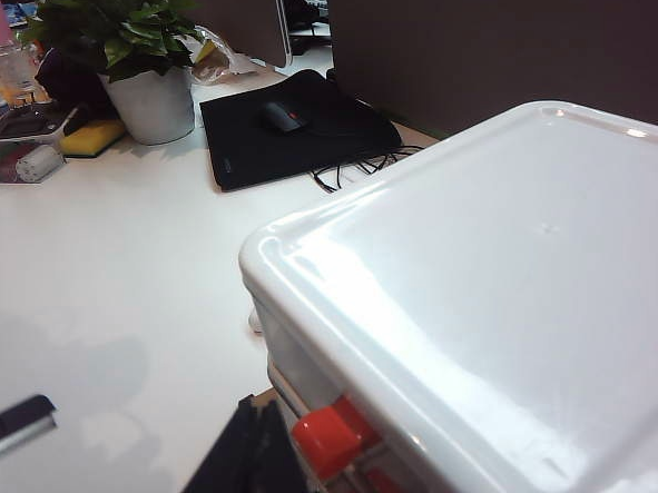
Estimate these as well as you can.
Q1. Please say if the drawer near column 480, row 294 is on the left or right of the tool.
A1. right

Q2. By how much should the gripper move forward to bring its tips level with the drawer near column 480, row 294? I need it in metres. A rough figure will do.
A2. 0.05 m

